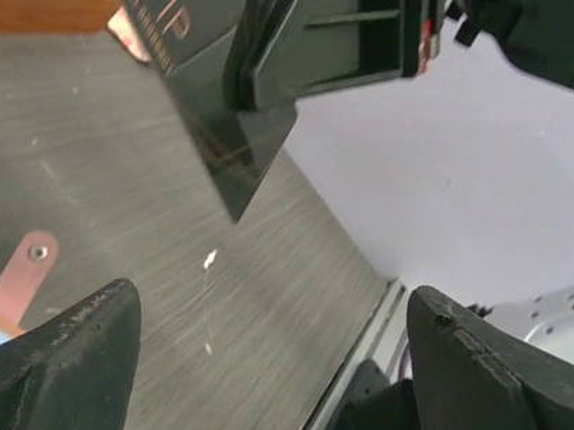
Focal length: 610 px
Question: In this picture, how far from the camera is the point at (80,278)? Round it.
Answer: 39 centimetres.

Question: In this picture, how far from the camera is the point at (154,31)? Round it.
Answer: 15 centimetres.

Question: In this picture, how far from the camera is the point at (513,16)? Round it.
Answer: 29 centimetres.

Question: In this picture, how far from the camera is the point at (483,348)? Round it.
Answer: 10 centimetres.

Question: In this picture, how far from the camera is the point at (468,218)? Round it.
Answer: 74 centimetres.

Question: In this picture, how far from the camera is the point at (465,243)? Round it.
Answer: 75 centimetres.

